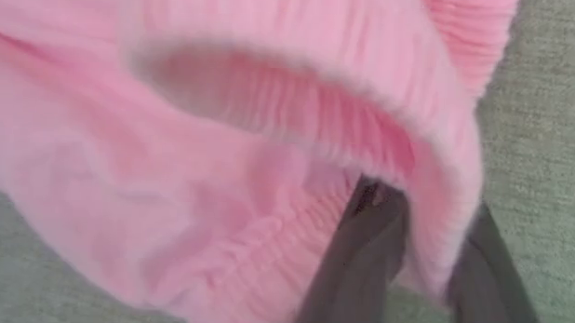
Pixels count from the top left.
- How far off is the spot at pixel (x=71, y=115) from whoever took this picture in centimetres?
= 12.3
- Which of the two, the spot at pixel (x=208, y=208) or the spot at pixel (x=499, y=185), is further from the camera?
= spot at pixel (x=208, y=208)
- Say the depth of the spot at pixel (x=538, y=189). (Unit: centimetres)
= 8.9
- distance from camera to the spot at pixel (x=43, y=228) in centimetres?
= 13.0
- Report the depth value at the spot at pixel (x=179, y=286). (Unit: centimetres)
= 11.6
